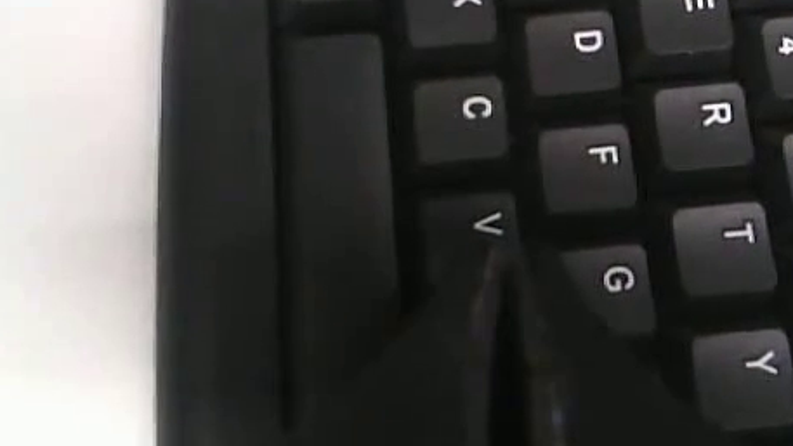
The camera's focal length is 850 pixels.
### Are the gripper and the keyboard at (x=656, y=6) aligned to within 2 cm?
No

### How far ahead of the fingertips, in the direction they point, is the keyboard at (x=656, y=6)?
About 36 mm.

